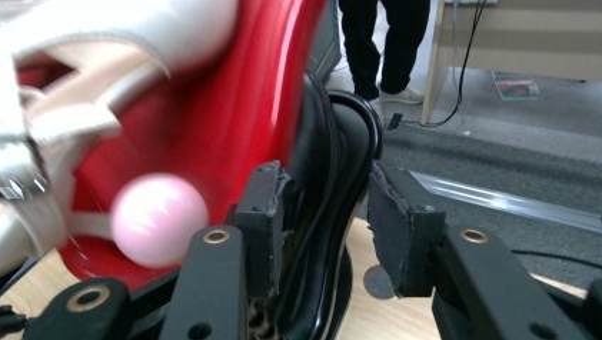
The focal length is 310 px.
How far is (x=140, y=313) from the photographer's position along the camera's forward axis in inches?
2.42

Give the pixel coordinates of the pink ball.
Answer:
(159, 219)

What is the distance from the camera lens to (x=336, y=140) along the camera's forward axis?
0.978 feet

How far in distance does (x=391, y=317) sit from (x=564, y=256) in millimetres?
1029

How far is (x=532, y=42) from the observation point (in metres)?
1.150

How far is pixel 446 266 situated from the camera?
0.221ft

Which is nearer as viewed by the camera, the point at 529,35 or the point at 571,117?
the point at 529,35

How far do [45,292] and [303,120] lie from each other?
1.717ft

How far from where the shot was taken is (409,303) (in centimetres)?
39.8

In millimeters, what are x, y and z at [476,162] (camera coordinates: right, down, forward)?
(784, -35, 1379)

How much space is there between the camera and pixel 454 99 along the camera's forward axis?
170.2 centimetres

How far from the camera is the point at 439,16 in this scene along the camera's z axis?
1221mm

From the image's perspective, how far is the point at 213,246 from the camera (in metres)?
0.066

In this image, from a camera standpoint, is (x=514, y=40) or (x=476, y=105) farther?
(x=476, y=105)

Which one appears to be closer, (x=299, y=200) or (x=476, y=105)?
(x=299, y=200)

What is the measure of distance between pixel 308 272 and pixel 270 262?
239 millimetres

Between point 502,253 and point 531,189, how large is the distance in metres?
1.479

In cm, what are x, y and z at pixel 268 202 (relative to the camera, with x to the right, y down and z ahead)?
(-0.8, 0.8, 7.8)
